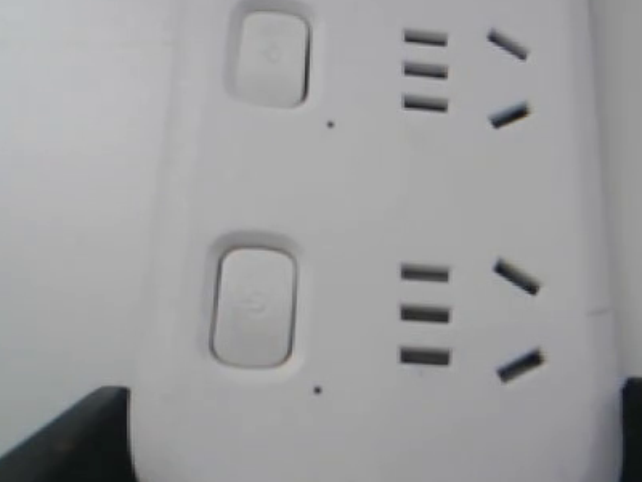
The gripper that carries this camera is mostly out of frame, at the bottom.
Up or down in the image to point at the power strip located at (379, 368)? up
